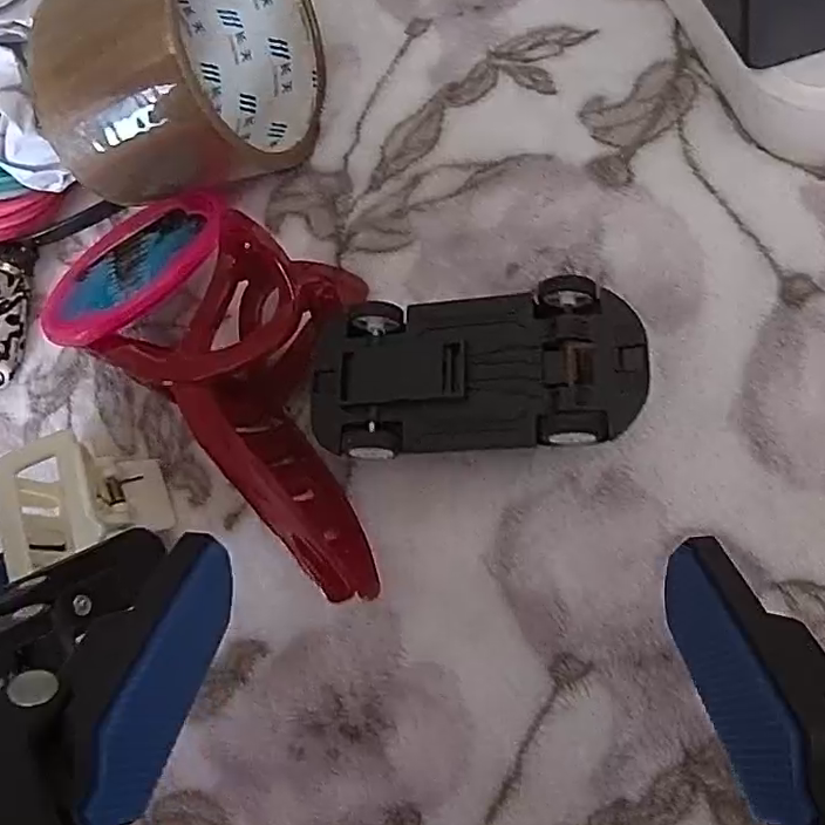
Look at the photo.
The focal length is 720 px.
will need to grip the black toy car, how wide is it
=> roughly 3.4 centimeters
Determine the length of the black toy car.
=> roughly 7.5 centimeters
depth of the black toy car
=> roughly 15.0 centimeters
